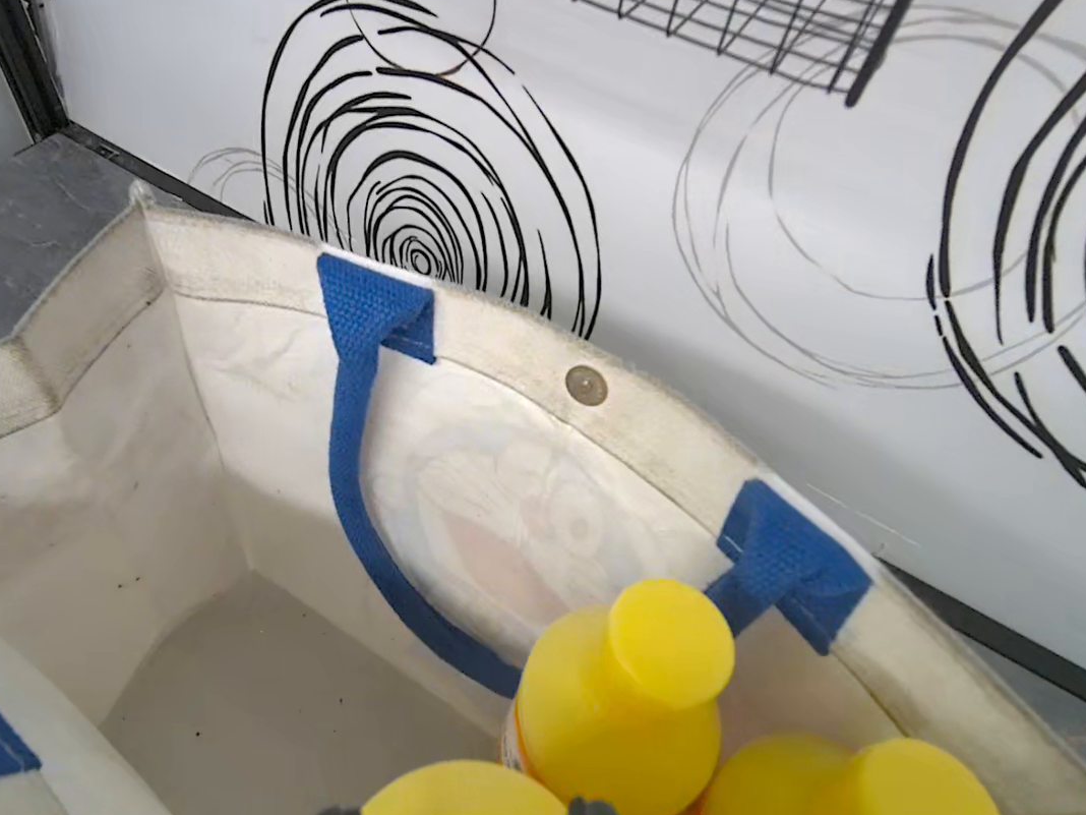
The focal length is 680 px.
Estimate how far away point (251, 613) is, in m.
0.387
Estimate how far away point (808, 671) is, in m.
0.186
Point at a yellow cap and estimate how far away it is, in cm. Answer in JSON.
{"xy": [673, 649], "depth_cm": 14.8}
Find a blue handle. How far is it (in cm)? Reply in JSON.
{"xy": [795, 569], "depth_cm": 17.2}
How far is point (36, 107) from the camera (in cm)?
66.5
